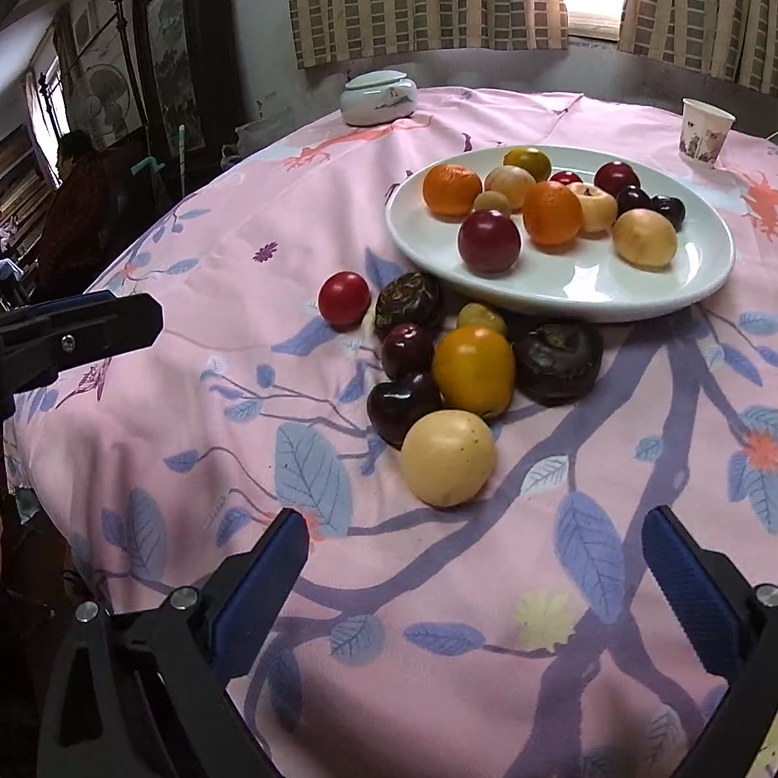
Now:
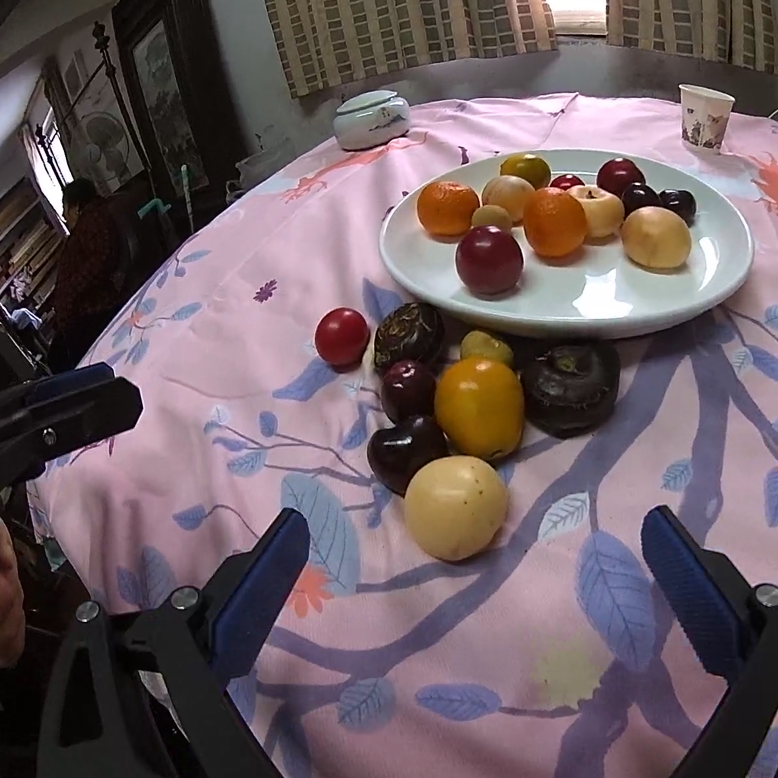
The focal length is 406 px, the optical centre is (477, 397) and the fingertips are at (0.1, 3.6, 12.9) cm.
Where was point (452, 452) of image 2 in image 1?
[449, 408]
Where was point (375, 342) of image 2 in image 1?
[377, 306]
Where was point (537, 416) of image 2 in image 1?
[526, 383]
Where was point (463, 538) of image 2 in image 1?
[456, 485]
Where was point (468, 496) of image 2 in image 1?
[464, 444]
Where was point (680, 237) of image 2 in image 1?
[667, 240]
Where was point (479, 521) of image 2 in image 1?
[472, 469]
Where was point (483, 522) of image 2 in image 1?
[475, 471]
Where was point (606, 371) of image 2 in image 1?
[591, 349]
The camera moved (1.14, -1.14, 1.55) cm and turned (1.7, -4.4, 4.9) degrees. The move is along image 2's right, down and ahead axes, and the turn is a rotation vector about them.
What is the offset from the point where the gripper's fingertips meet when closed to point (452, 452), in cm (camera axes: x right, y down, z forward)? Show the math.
Same point in image 1: (449, 408)
Lens distortion: small
Without the rotation = (449, 408) rotated by (-1.7, 4.4, -4.9) degrees = (482, 421)
Disparity in y = 421 - 452 = -31 px
Pixels from centre = 421 - 397 = 24 px
Depth = (focal length * move down - pixels from centre * move ahead) / disparity = (406 * (-1.14) - 24 * 1.55) / (-31) = (-462.84 - 37.2) / (-31) = -500.04 / (-31) = 16.1 cm
Right of the camera = (x - centre x) * depth / focal length = (452 - 477) * 16.1 / 406 = -1.0 cm
Down from the camera = (y - centre y) * depth / focal length = (452 - 397) * 16.1 / 406 = 2.2 cm
From the fingertips = (right, down, depth) - fingertips = (-1.0, 2.2, 16.1) - (0.1, 3.6, 12.9) = (-1.1, -1.4, 3.2) cm
Between the fingers? no
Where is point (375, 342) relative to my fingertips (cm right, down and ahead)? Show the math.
Same point in image 1: (377, 306)
Lens distortion: small
Without the rotation = (377, 306) rotated by (-1.7, 4.4, -4.9) degrees = (403, 327)
Disparity in x = 403 - 375 = 28 px
Pixels from centre = 403 - 477 = -74 px
Depth = (focal length * move right - pixels from centre * move ahead) / disparity = (406 * 1.14 - (-74) * 1.55) / 28 = (462.84 - (-114.7)) / 28 = 577.54 / 28 = 20.6 cm
Right of the camera: about -5.3 cm
Down from the camera: about -2.9 cm
From the fingertips = (right, down, depth) - fingertips = (-5.3, -2.9, 20.6) - (0.1, 3.6, 12.9) = (-5.4, -6.5, 7.7) cm
Between the fingers? no
